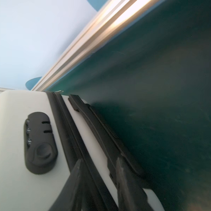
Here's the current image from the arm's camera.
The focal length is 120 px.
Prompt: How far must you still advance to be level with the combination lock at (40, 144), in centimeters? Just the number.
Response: 3.9

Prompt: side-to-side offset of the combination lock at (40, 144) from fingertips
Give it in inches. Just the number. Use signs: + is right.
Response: -2.5

